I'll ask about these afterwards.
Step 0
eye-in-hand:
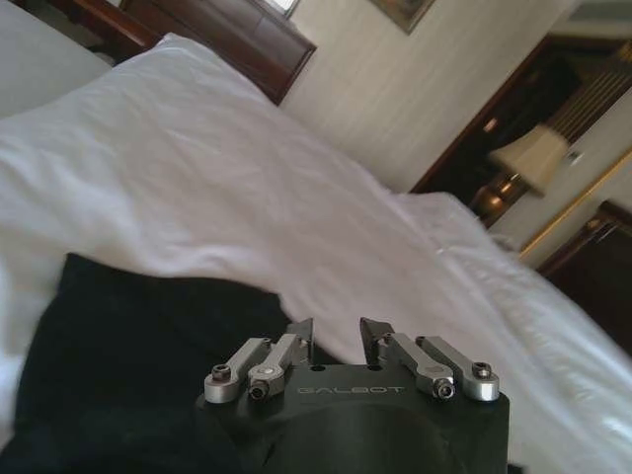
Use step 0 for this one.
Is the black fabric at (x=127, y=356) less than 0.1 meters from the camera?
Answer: No
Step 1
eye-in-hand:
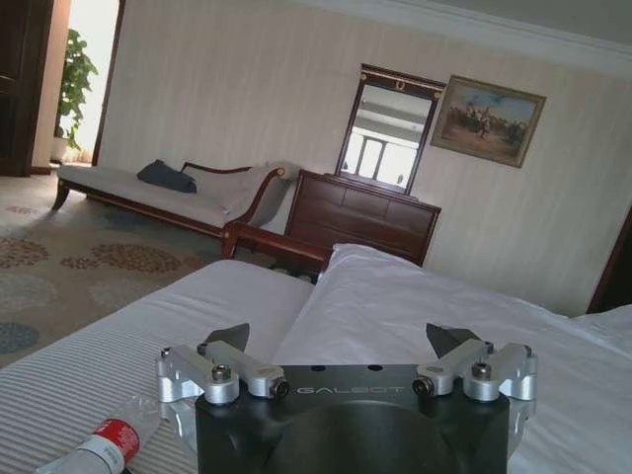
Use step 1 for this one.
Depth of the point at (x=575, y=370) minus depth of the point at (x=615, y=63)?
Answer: -2.246 meters
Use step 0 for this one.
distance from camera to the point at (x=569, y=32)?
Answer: 3.002 meters
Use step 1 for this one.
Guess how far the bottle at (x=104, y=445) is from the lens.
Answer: 0.470 meters
